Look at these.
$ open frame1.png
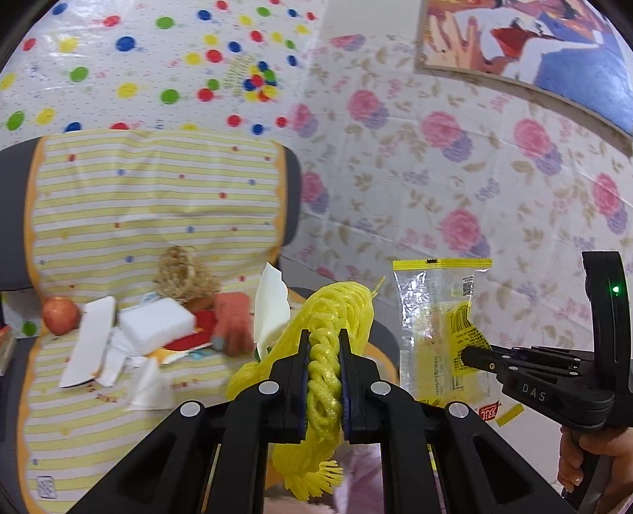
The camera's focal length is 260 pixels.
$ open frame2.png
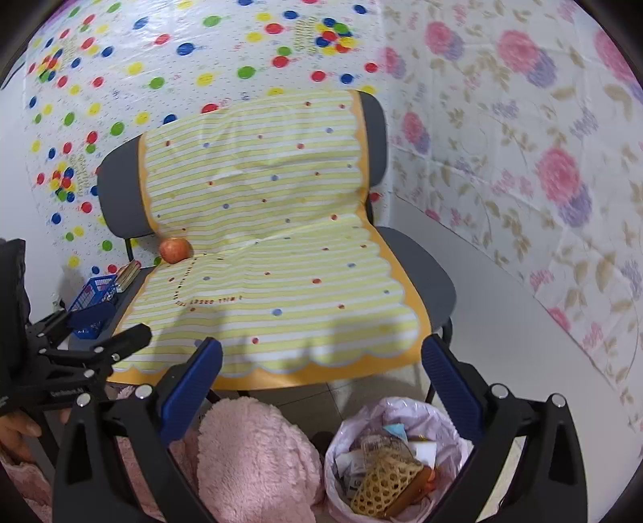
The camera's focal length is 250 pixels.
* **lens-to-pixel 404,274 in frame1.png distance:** 23.6 cm
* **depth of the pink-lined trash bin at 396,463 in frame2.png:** 29.0 cm
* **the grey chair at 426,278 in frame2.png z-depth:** 40.5 cm
